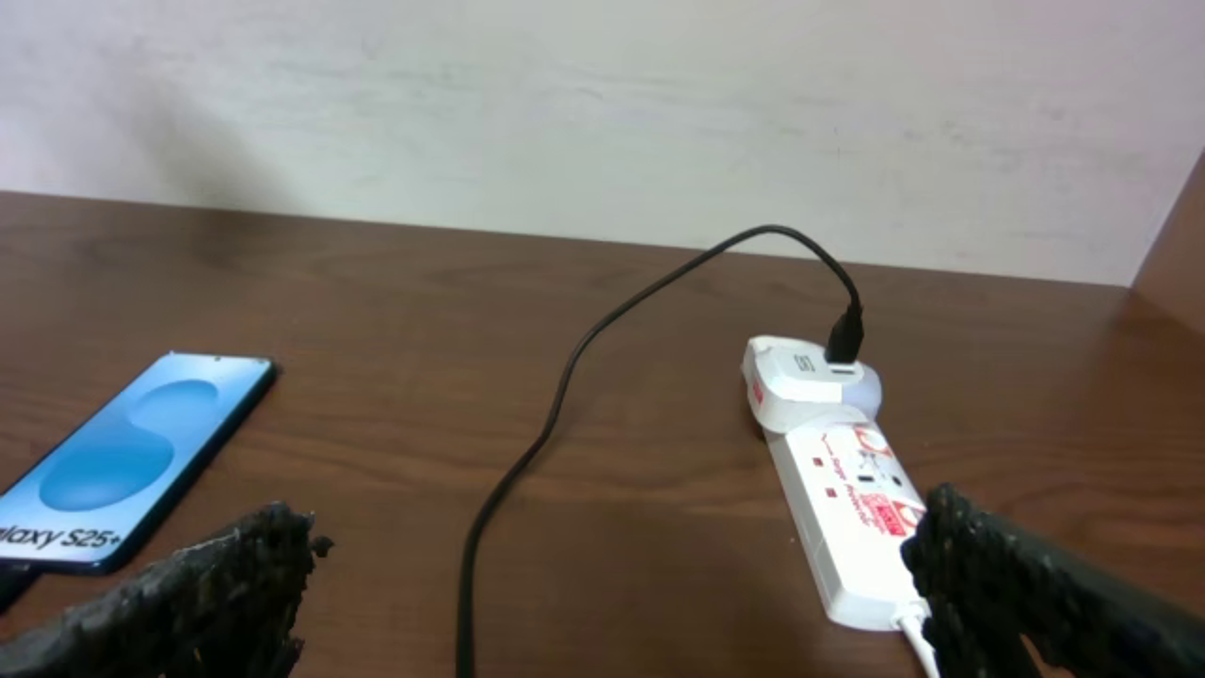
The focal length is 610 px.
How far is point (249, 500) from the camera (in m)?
0.307
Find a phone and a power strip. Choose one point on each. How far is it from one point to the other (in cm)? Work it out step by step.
Phone: at (85, 507), depth ≈ 27.9 cm
Power strip: at (855, 501), depth ≈ 29.6 cm
Offset across the image ≈ 36.1 cm
Depth offset = 29.6 - 27.9 = 1.7 cm
Total distance = √(offset across the image² + depth offset²) = √(36.1² + 1.7²) = 36.1 cm
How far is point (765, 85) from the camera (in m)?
0.543
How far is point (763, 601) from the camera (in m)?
0.277
